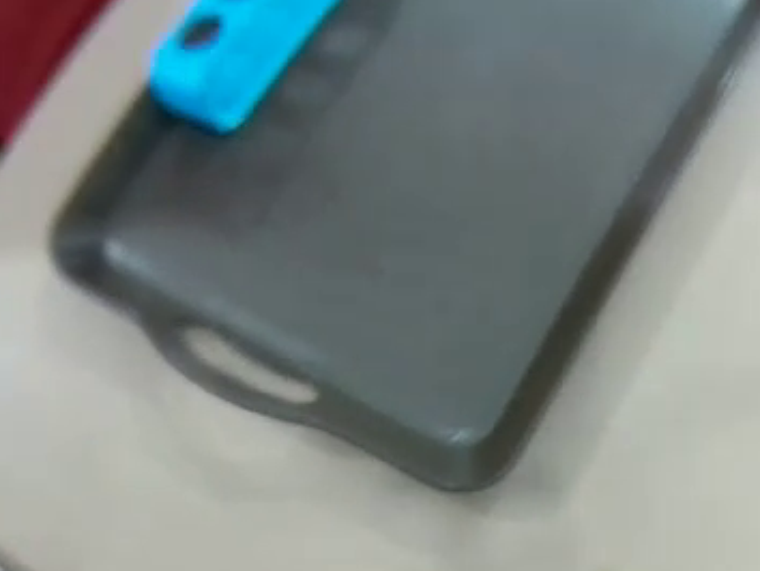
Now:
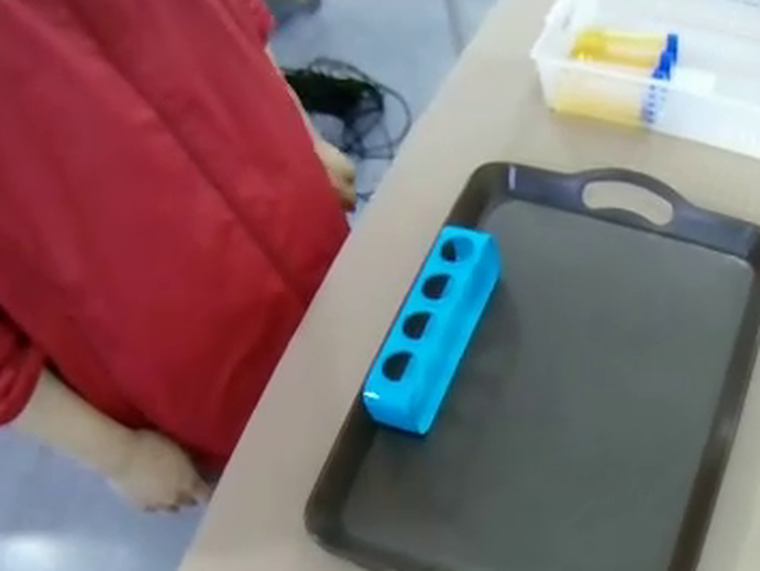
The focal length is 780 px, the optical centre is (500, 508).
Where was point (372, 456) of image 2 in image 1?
[159, 154]
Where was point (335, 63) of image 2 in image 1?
out of view
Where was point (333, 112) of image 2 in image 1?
out of view
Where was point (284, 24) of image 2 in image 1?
out of view
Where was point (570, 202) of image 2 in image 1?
out of view
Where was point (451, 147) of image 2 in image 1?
out of view
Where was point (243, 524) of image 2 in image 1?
out of view
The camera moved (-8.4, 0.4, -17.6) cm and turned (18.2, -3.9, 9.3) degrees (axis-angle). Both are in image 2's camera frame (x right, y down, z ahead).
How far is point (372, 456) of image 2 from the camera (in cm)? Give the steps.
Match in image 1: (159, 154)
Lens distortion: too large to triangulate
Depth by eye ≈ 61.2 cm
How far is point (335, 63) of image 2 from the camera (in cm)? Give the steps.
Match in image 1: out of view, so can't triangulate
Depth by eye ≈ 204.0 cm
